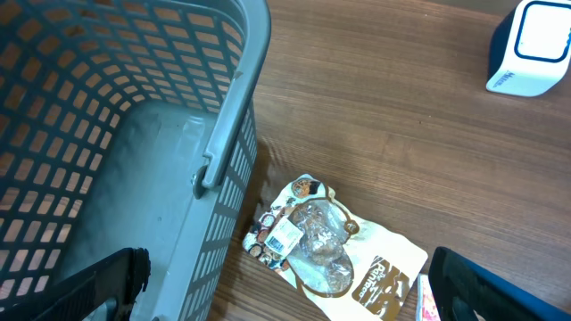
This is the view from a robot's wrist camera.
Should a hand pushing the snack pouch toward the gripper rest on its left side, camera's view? no
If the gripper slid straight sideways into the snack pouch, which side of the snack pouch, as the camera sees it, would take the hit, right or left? left
